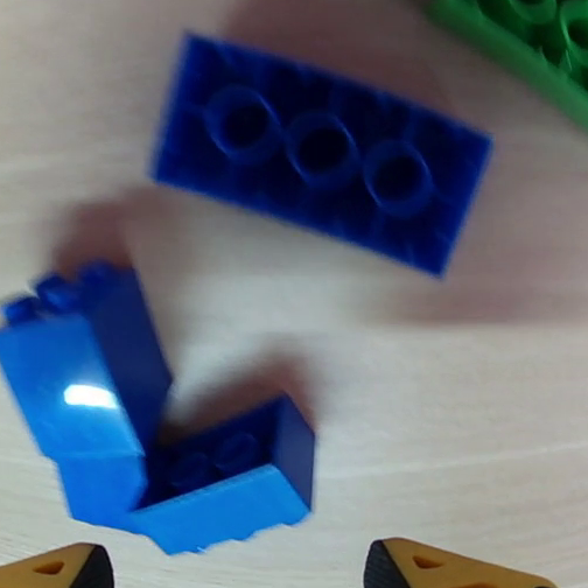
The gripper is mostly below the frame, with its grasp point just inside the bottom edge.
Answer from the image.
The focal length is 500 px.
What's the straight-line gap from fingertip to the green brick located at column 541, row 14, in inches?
Roughly 5 inches.
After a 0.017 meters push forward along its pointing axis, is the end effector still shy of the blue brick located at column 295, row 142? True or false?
True.
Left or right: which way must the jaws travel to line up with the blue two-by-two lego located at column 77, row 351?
It's left for the blue two-by-two lego located at column 77, row 351.
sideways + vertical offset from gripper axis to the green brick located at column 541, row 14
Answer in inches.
To center the green brick located at column 541, row 14 on the tool axis, the gripper moves 2 inches to the right and 4 inches up.
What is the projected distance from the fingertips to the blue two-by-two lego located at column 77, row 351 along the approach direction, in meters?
The blue two-by-two lego located at column 77, row 351 is 0.03 meters ahead.
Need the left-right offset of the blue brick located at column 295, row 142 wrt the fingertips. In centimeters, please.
1 centimeter to the right, approximately.
